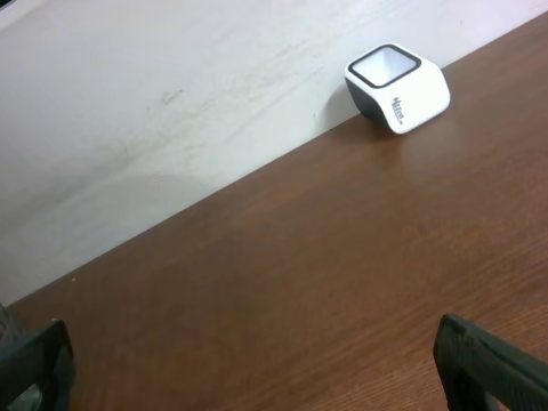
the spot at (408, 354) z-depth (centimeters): 26.0
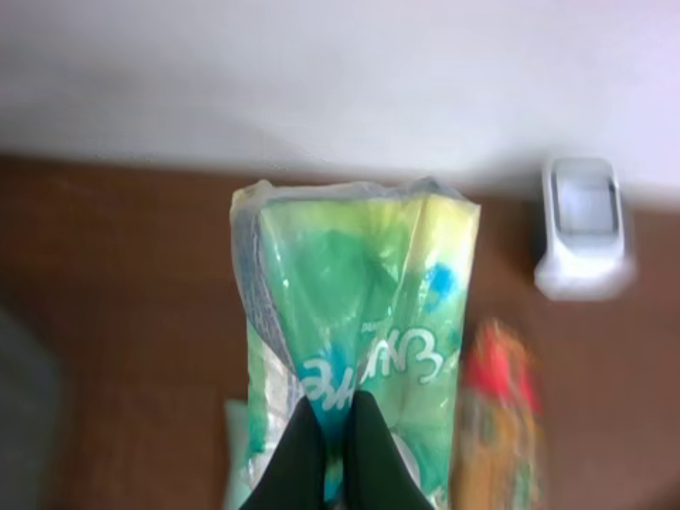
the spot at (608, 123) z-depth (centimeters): 48.9
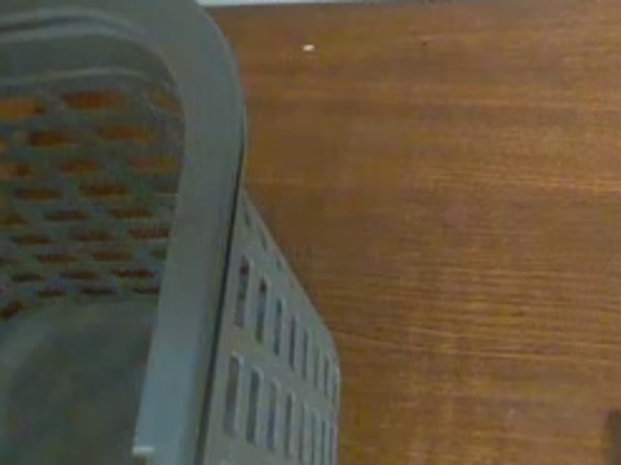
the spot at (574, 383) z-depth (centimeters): 44.9
